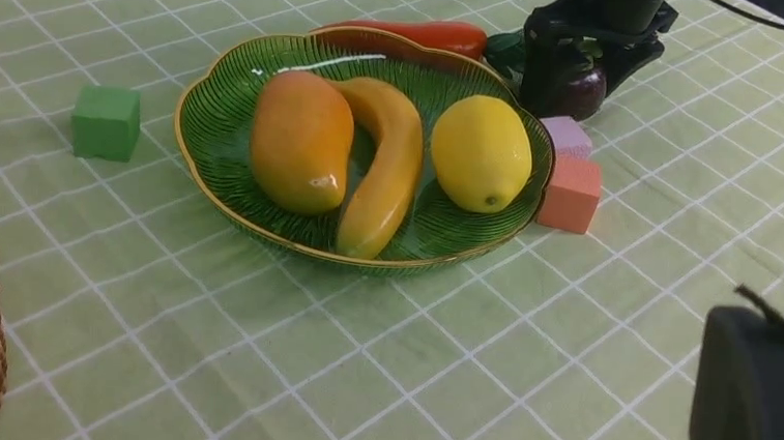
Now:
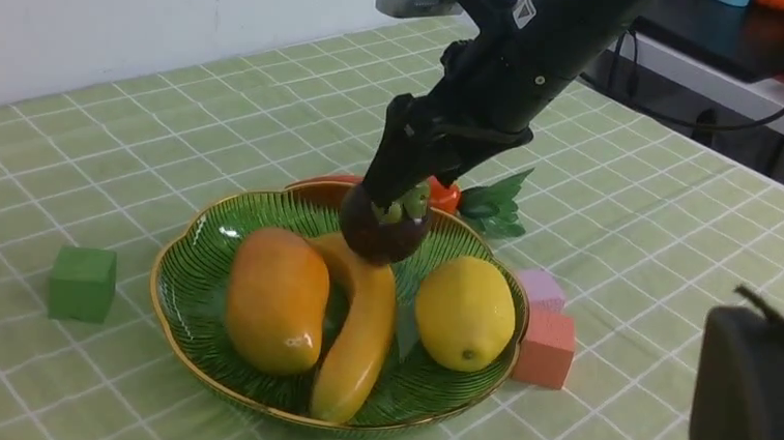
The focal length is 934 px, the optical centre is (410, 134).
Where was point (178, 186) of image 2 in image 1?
[199, 30]
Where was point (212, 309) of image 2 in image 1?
[237, 150]
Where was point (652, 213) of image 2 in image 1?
[683, 64]
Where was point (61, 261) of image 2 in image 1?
[84, 100]
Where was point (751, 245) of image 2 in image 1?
[783, 98]
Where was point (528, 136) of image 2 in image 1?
moved
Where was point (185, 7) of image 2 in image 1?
out of view
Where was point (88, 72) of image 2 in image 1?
out of view
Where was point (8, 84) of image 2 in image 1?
out of view
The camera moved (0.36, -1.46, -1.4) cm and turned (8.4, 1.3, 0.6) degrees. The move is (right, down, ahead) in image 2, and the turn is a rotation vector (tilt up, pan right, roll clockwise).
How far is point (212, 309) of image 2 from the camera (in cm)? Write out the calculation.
In image 1: (237, 150)
Lens distortion: small
Corrected for the turn = (237, 150) rotated by (-8.4, -1.3, -0.6) degrees = (213, 291)
Shift in y = 291 - 309 = -18 px
Pixels from centre = 291 - 134 = 157 px
Depth = (focal length * move down - pixels from centre * move ahead) / shift = (934 * (-1.46) - 157 * (-1.4)) / (-18) = (-1363.64 - (-219.8)) / (-18) = -1143.84 / (-18) = 63.5 cm
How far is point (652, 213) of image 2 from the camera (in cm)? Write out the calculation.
In image 1: (683, 64)
Lens distortion: small
Corrected for the turn = (683, 64) rotated by (-8.4, -1.3, -0.6) degrees = (660, 198)
Shift in y = 198 - 213 = -15 px
Pixels from centre = 198 - 134 = 64 px
Depth = (focal length * move down - pixels from centre * move ahead) / shift = (934 * (-1.46) - 64 * (-1.4)) / (-15) = (-1363.64 - (-89.6)) / (-15) = -1274.04 / (-15) = 84.9 cm
